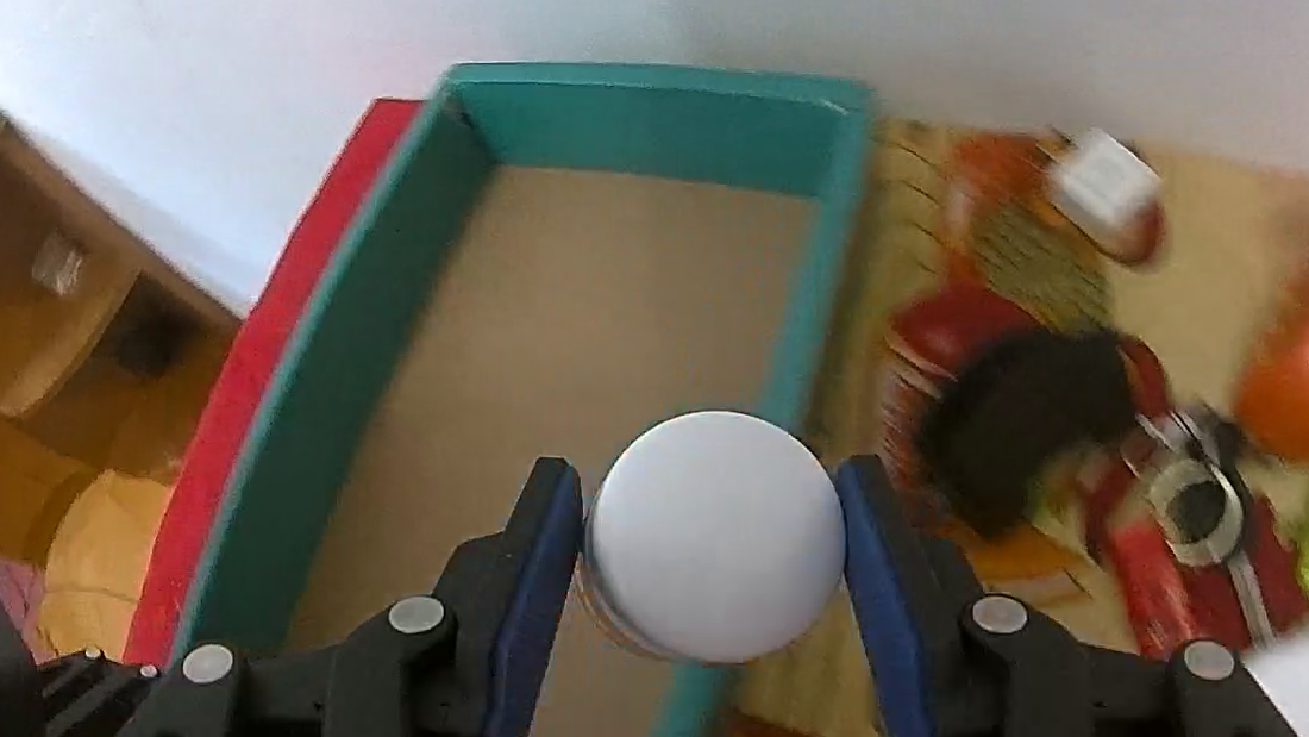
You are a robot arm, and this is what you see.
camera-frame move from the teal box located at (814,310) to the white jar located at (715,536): 3.0 centimetres to the left, 2.9 centimetres down and 10.6 centimetres back
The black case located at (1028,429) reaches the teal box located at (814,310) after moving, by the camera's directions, 6.2 centimetres to the left, 3.4 centimetres up and 1.4 centimetres forward.
